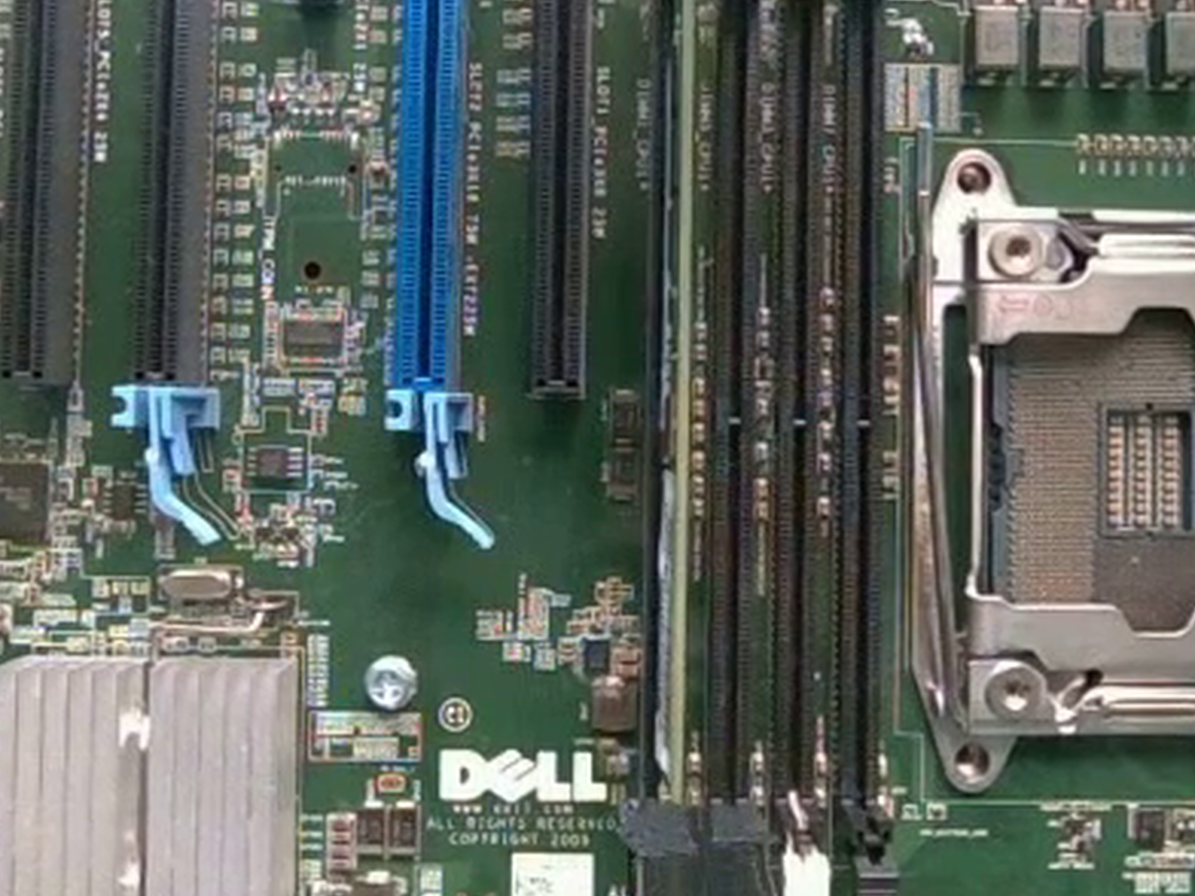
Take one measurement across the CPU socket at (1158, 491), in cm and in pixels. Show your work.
Actual span ≈ 8.4 cm
Edges: (1158, 214), (1158, 735)
Span in the image = 735 - 214 = 521 px
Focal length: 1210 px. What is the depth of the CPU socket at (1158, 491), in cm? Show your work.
Depth = focal length × actual span / span in the image = 1210 × 8.4 / 521 = 19.5 cm
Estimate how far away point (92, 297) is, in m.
0.194
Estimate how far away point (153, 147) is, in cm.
18.8
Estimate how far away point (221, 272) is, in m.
0.195
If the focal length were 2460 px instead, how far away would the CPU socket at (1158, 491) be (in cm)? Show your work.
Depth = focal length × actual span / span in the image = 2460 × 8.4 / 521 = 39.7 cm
